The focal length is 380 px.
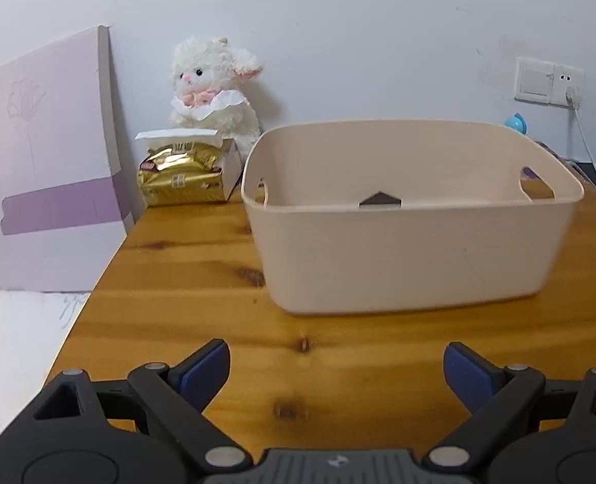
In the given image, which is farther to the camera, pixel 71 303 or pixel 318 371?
pixel 71 303

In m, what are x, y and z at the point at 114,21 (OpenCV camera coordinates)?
(-0.365, -0.422, 0.586)

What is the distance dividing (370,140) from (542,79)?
0.50 m

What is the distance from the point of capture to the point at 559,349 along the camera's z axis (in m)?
0.27

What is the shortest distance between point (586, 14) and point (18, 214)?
1306 millimetres

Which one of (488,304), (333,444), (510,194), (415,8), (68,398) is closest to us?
(68,398)

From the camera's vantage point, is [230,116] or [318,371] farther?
[230,116]

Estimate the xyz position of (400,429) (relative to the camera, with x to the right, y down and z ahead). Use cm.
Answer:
(7.0, 13.2, 24.0)

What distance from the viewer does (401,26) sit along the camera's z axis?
59.6 cm

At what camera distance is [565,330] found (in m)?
0.29

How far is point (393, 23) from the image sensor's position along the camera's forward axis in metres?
0.59

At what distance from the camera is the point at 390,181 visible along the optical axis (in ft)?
1.51

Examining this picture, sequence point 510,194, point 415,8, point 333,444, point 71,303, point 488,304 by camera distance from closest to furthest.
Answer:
1. point 333,444
2. point 488,304
3. point 510,194
4. point 415,8
5. point 71,303

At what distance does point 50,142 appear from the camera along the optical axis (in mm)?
633

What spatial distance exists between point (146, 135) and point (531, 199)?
520 mm

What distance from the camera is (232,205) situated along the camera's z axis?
531mm

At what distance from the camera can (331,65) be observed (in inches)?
25.48

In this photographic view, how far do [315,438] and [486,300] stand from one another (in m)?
0.20

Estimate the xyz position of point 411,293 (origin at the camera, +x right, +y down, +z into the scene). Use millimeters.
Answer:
(94, 43, 309)

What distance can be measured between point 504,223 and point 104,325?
0.38 meters

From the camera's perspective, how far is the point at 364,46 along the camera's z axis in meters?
0.62

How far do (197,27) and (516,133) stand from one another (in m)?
0.56

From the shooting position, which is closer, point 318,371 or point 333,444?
point 333,444
